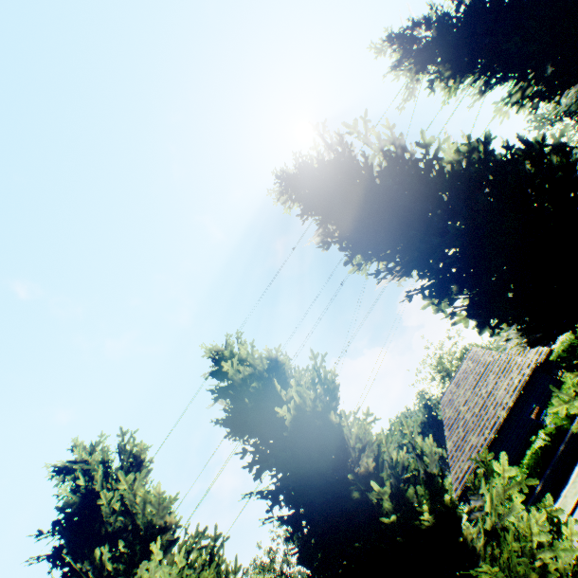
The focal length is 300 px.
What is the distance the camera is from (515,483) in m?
4.56

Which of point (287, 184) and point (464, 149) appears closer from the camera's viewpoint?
point (464, 149)

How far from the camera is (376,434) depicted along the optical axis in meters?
6.09

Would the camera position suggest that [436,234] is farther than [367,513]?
Yes

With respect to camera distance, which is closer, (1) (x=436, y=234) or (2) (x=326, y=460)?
(2) (x=326, y=460)

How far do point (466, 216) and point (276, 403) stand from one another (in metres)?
5.26

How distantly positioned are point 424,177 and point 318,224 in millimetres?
2706

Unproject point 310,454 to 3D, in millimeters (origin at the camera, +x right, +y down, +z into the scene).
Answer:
(422, 3198, 5882)

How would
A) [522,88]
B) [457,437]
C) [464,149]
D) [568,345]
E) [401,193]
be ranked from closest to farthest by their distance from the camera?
[464,149] → [401,193] → [522,88] → [457,437] → [568,345]

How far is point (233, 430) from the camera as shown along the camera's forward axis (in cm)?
680

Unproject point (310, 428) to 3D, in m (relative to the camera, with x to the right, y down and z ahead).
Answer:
(0.42, 2.67, 5.80)

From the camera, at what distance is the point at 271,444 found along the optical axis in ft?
19.9

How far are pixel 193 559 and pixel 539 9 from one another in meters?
15.5

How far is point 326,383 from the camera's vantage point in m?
6.87

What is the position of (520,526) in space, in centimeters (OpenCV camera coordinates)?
(284, 290, 371)

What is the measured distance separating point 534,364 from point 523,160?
21777 mm

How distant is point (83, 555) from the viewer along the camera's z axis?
288 inches

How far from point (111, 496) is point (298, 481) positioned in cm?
517

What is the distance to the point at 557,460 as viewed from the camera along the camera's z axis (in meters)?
16.6

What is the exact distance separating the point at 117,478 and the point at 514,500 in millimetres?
9357

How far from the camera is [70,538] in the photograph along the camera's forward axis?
6971 mm

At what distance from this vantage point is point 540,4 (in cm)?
658

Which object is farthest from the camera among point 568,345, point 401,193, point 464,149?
point 568,345
